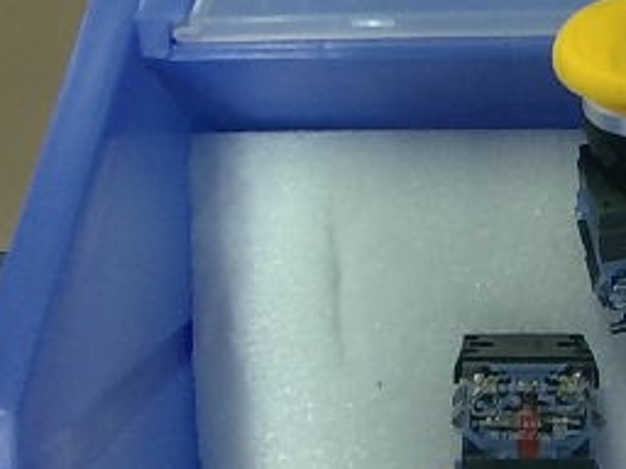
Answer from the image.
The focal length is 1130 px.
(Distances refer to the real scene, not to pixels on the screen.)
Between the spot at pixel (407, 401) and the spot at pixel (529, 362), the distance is 2 inches.
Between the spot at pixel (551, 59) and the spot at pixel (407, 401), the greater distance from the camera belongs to the spot at pixel (407, 401).
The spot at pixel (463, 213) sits 12 inches from the camera.
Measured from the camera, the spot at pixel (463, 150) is 12 inches away.
